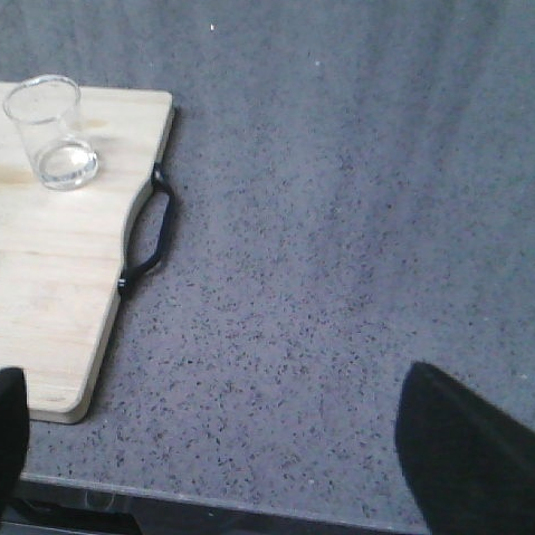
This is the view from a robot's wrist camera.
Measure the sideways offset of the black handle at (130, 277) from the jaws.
For the black handle at (130, 277): 5.5 centimeters to the left.
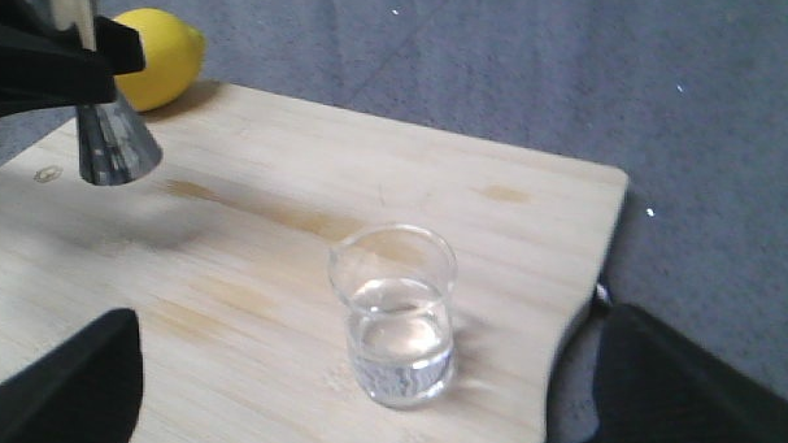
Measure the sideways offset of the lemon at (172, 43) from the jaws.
For the lemon at (172, 43): 13.7 centimeters to the left.
